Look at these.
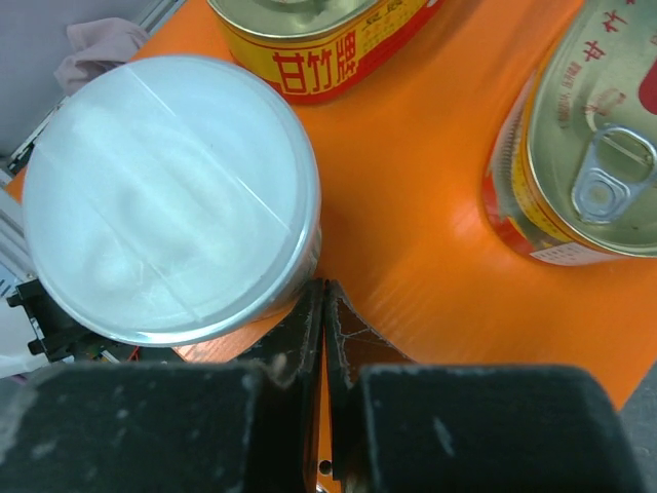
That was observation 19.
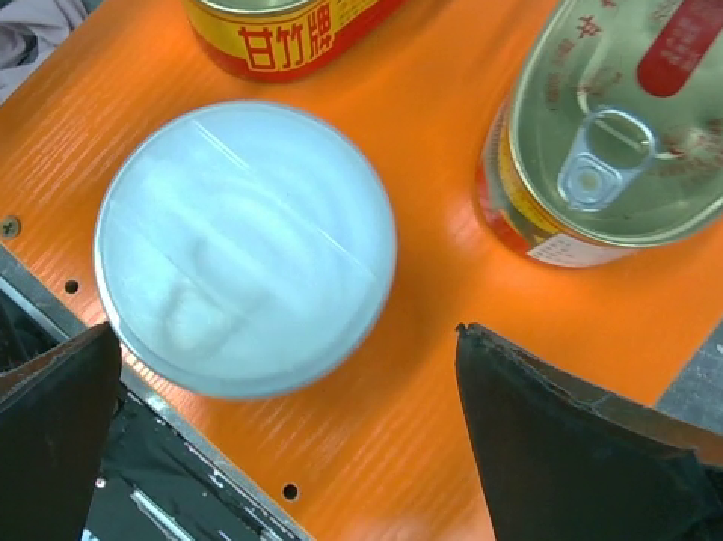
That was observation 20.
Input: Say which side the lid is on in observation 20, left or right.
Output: Left
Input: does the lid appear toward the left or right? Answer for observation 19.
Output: Left
